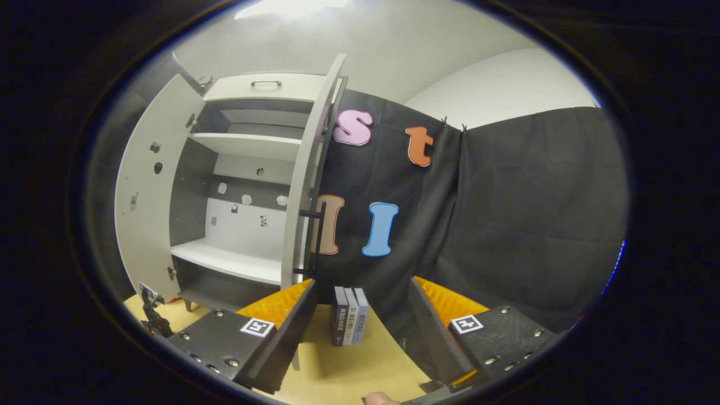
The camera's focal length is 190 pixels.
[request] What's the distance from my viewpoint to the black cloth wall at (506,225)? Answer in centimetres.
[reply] 59.8 cm.
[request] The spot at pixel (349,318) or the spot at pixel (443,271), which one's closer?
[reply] The spot at pixel (349,318).
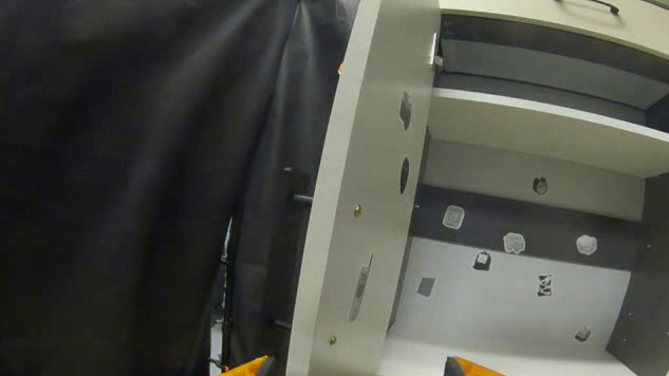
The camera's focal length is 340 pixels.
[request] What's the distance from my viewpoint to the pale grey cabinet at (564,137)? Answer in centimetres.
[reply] 46.2 cm.
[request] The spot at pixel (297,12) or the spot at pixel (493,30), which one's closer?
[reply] The spot at pixel (493,30).
